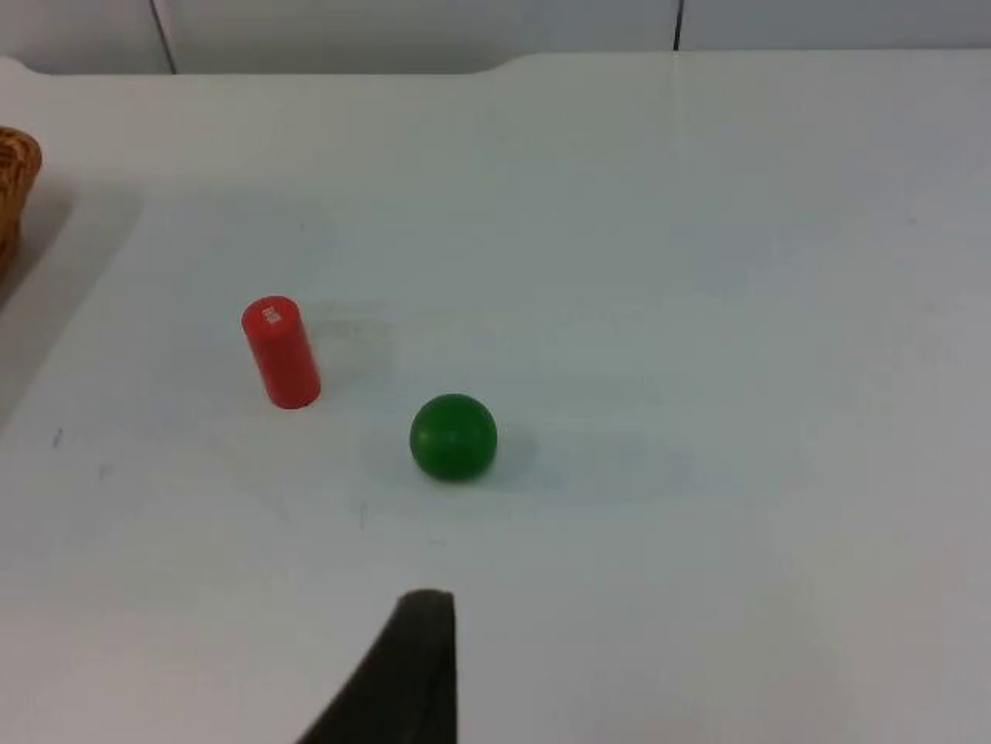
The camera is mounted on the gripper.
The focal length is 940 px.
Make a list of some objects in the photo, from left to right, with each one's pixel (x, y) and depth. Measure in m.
1. red cylinder: [273, 327]; 0.468 m
2. green ball: [451, 437]; 0.452 m

